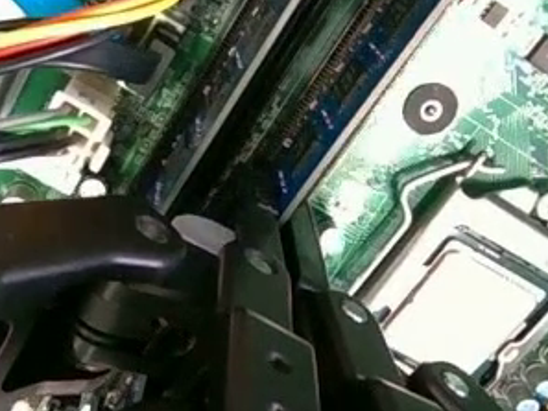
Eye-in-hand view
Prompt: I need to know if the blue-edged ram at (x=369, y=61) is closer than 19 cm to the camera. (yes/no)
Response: Yes

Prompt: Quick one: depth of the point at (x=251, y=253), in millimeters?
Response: 129 mm

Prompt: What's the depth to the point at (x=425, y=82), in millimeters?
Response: 167 mm

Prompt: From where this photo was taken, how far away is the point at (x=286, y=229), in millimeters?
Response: 155 mm

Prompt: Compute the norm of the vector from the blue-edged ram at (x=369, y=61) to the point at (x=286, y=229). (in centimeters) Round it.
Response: 4 cm

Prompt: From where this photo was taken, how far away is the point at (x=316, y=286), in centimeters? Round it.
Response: 14 cm

